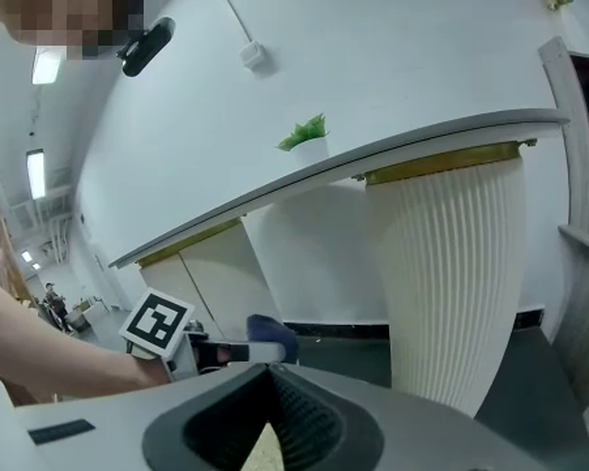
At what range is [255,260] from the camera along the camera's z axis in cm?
68.2

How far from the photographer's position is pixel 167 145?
0.954m

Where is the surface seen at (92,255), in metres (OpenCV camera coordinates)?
(-2.934, 0.160, 2.011)

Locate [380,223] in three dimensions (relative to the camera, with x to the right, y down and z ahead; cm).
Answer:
(14.8, -2.2, 33.4)

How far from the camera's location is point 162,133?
3.099 ft

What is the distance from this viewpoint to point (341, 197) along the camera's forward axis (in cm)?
75.6

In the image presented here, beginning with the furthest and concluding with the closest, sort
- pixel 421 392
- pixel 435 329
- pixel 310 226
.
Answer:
pixel 310 226 → pixel 421 392 → pixel 435 329

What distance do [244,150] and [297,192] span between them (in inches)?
26.86

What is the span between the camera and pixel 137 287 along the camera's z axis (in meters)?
1.670

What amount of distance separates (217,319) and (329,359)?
0.607 m

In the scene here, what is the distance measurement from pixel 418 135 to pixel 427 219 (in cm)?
12.6

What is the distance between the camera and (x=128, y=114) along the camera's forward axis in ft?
3.253

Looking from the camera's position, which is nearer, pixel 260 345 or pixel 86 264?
pixel 260 345

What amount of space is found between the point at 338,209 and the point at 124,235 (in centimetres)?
183.3

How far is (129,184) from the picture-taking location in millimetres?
1184

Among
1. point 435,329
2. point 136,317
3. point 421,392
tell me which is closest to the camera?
point 136,317

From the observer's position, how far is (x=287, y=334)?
242mm

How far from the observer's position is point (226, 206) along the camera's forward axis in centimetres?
28.2

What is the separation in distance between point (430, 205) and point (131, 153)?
5.380 feet

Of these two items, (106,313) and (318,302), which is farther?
(106,313)

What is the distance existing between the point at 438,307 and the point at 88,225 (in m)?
3.229

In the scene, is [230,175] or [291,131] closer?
[291,131]

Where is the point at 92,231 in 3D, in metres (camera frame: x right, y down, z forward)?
(-2.515, -0.164, 1.756)
